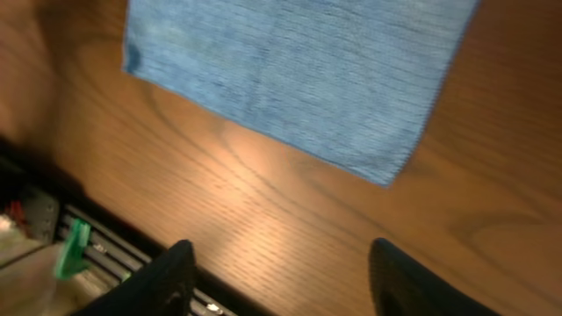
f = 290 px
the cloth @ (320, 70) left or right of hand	Right.
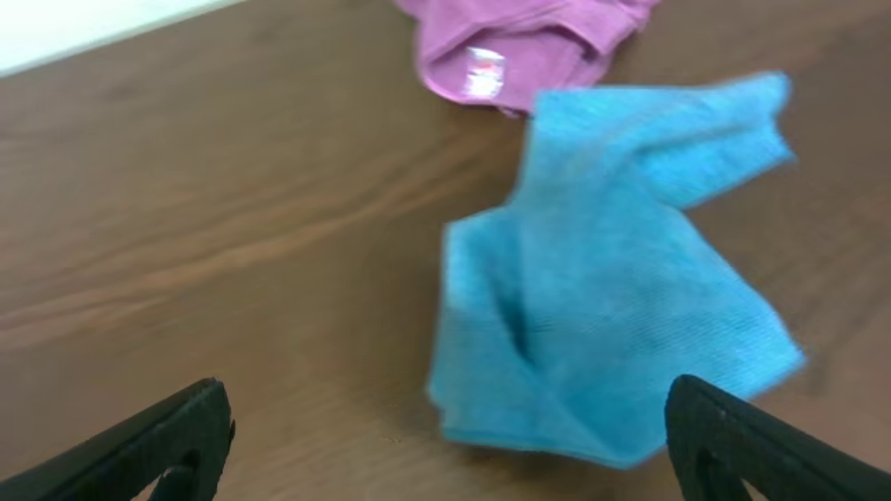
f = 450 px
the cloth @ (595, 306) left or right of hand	Right.
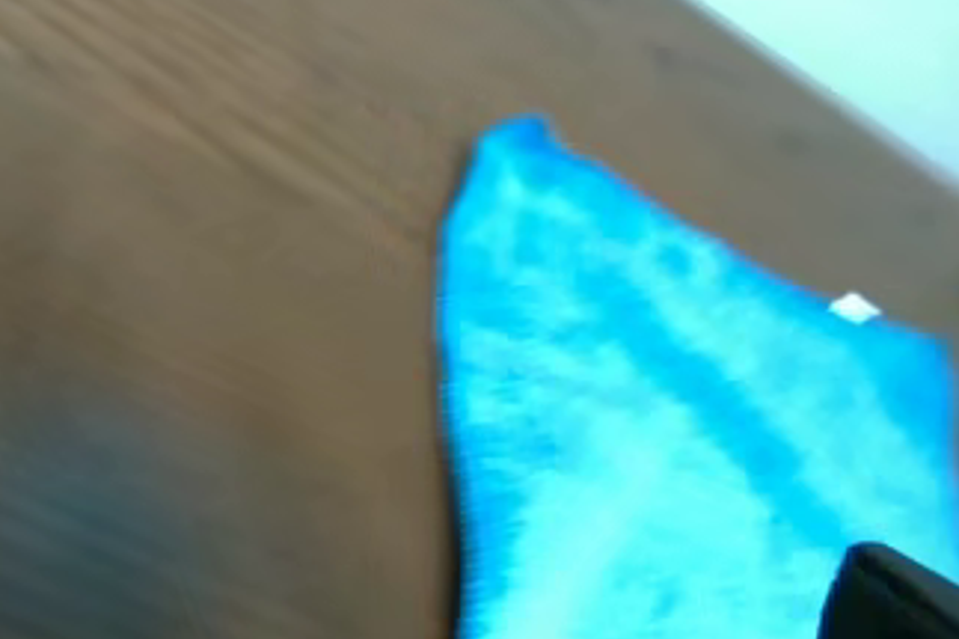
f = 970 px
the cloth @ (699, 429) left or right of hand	Right.
